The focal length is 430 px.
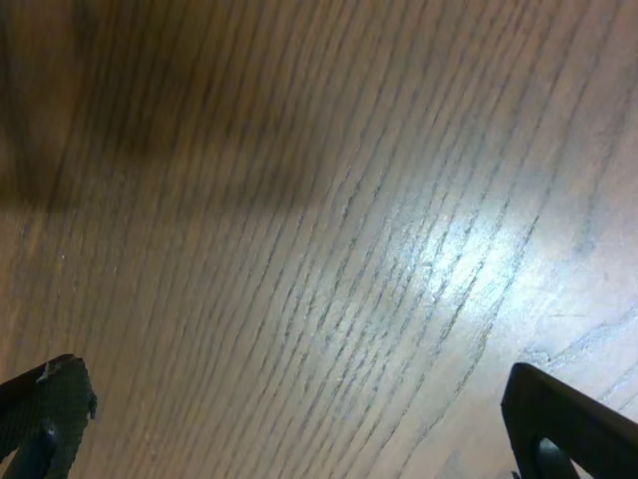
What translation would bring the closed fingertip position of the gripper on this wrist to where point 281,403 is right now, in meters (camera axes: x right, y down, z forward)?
(-0.008, 0.029, 0.071)

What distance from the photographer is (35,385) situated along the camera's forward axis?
0.244 ft

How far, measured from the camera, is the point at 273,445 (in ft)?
0.566

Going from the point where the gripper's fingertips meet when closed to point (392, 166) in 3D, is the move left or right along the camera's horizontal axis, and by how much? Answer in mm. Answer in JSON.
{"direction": "right", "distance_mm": 30}

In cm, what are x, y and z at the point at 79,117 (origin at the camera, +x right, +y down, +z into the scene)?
(-6.9, -3.5, 11.9)

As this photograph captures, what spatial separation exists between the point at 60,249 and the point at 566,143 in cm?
16.8

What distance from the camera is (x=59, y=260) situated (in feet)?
0.434

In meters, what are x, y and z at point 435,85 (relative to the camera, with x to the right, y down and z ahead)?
(0.035, -0.047, 0.133)

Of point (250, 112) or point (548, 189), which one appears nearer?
point (250, 112)

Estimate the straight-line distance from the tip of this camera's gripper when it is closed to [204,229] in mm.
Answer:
64

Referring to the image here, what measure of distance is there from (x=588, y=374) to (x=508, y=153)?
10.7 centimetres

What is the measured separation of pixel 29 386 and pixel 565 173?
163mm

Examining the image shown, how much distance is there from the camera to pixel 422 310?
0.528 feet

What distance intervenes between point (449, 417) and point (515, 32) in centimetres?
14.4

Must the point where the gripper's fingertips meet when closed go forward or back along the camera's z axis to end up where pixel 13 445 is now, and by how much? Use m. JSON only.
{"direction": "back", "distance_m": 0.025}

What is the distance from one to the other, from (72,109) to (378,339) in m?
0.126

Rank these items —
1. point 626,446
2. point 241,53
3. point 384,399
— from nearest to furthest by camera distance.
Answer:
point 626,446 → point 241,53 → point 384,399

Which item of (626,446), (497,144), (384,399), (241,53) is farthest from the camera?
(384,399)

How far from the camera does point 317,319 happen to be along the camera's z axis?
155 millimetres

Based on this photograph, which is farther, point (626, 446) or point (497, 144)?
point (497, 144)

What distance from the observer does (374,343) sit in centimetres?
16.3

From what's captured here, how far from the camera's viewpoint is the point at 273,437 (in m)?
0.171

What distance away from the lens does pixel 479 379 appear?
0.177m

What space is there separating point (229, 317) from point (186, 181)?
50 millimetres

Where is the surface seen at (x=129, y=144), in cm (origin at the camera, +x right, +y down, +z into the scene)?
(-5.6, -2.8, 12.4)

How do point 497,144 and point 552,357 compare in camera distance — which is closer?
point 497,144

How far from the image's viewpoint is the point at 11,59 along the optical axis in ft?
0.364
